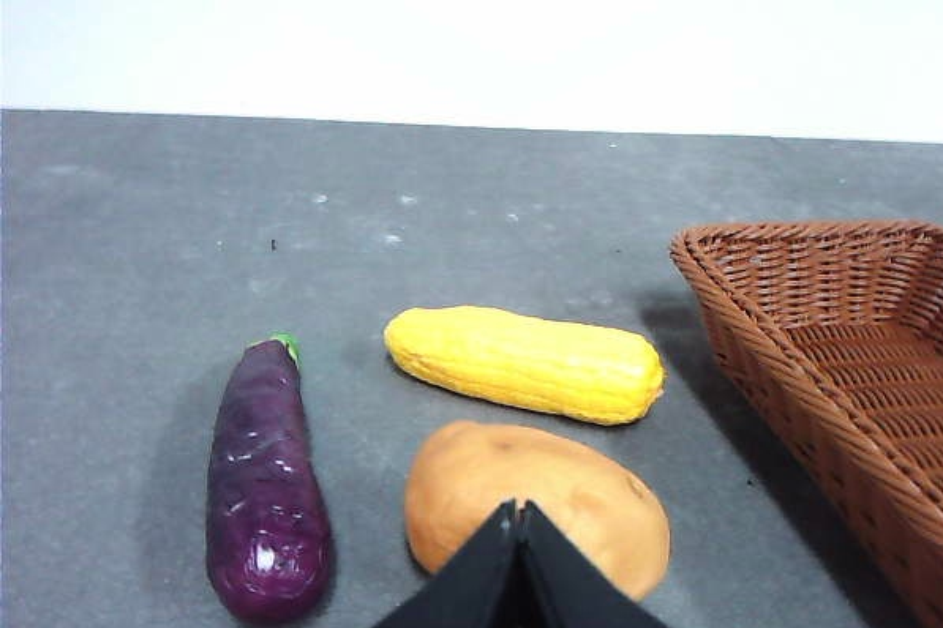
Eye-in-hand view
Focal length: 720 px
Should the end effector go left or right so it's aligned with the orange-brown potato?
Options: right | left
right
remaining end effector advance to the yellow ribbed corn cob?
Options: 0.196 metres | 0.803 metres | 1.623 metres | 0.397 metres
0.196 metres
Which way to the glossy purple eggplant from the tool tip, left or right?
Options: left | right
left
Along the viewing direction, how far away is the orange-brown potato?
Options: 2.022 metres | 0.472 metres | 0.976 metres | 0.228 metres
0.228 metres
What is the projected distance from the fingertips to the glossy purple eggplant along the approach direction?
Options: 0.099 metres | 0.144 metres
0.099 metres
